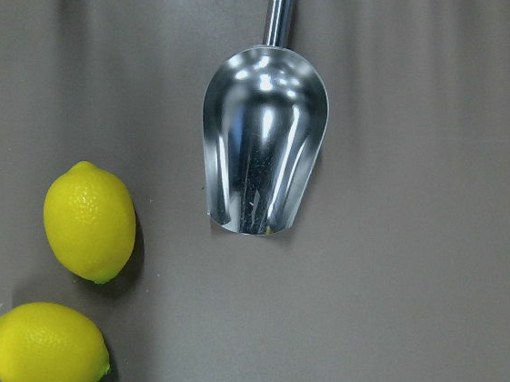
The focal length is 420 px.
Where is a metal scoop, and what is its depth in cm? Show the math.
Position in the image: (266, 102)
Opposite edges: (204, 117), (326, 117)
Apparent size = 326 - 204 = 122 px
Physical size ≈ 9.6 cm
Depth = focal length · physical size / apparent size = 420 · 9.6 / 122 = 33.0 cm
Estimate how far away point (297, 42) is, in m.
0.364
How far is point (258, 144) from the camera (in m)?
0.335
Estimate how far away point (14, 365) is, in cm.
30.3
